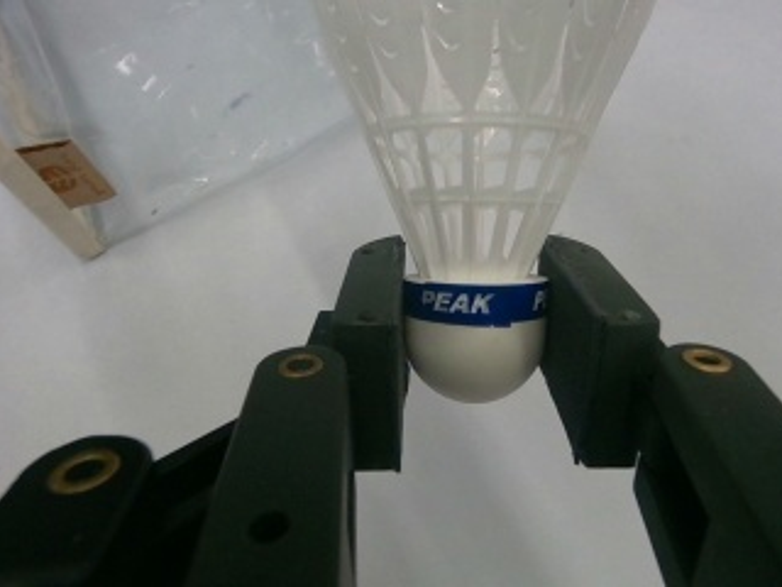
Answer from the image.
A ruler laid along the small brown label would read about 3 centimeters.
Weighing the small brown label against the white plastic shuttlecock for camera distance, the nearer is the white plastic shuttlecock.
